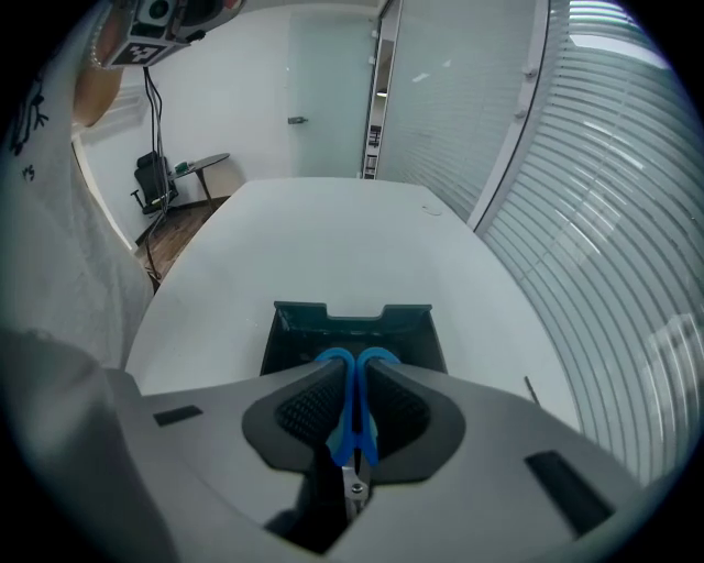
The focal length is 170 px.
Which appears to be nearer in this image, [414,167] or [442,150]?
[442,150]

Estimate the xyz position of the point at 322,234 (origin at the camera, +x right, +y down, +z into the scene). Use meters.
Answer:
(-0.051, -0.071, 0.262)

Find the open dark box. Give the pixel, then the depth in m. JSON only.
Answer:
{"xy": [352, 327], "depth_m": 0.134}

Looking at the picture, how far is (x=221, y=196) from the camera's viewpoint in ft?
7.07

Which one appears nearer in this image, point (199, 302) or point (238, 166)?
point (199, 302)

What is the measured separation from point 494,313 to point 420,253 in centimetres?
14.0

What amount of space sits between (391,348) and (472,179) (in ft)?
1.60

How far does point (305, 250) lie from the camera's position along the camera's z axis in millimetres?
234

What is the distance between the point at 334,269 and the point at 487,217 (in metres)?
0.39

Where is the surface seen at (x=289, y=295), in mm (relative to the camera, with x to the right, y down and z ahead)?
(-73, 19, 182)

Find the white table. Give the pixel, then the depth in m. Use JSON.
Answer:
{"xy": [331, 232], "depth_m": 0.268}

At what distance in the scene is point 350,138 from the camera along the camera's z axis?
1674 mm

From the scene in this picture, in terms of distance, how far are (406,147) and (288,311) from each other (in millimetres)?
934

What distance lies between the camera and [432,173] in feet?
1.74

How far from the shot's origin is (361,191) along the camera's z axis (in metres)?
0.40

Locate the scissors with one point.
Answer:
(354,430)

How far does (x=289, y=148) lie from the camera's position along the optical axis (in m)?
1.74

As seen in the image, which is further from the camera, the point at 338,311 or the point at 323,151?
the point at 323,151

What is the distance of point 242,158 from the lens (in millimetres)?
1751

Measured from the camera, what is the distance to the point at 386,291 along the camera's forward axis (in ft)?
0.65
